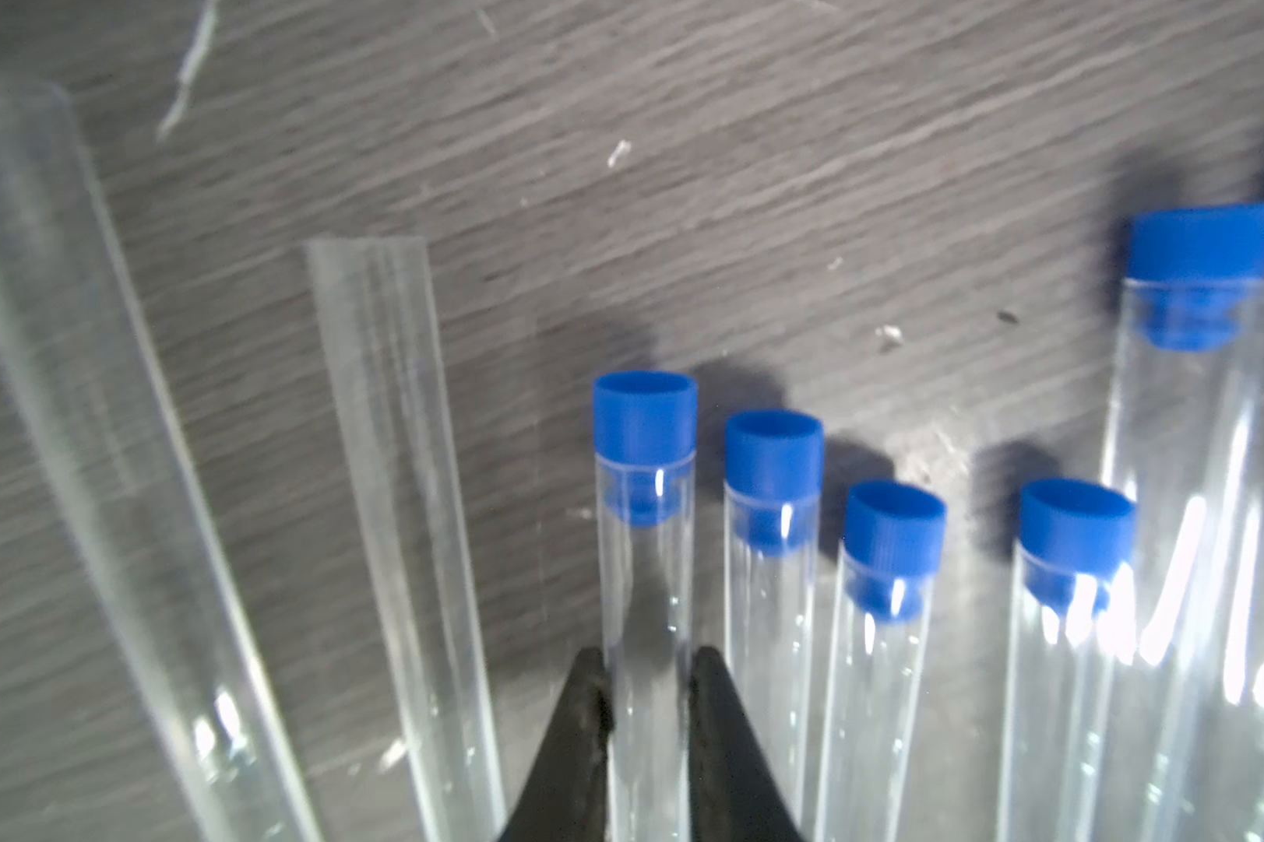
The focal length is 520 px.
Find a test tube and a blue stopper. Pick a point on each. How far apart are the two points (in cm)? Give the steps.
Test tube: pixel (897, 516), depth ≈ 8.6 cm
Blue stopper: pixel (1203, 247), depth ≈ 7.7 cm
Difference across the image ≈ 5.6 cm
Depth difference = 8.6 - 7.7 = 0.9 cm
Straight-line distance = √(difference across the image² + depth difference²) = √(5.6² + 0.9²) = 5.7 cm
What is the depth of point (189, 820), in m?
0.10
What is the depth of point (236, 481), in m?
0.09
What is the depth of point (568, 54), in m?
0.08
